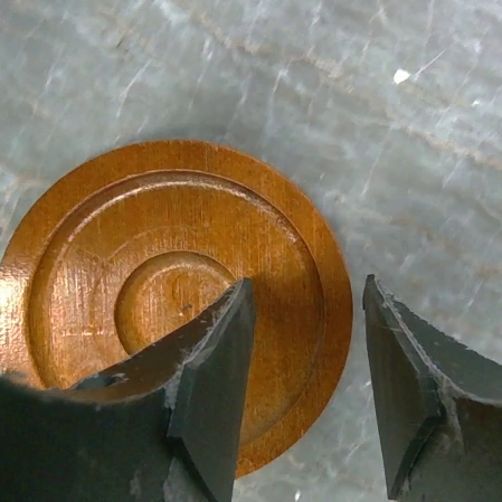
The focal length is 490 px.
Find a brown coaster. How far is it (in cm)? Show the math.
Pixel: (172, 217)
Edge pixels: (24, 220), (345, 359)
Size in the image = √((345 - 24)² + (359 - 220)²) = 350 px
Physical size ≈ 11.0 cm
Depth = focal length · physical size / size in the image = 490 · 11.0 / 350 = 15.4 cm
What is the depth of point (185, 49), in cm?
16.0
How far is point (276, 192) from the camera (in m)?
0.157
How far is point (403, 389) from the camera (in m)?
0.086
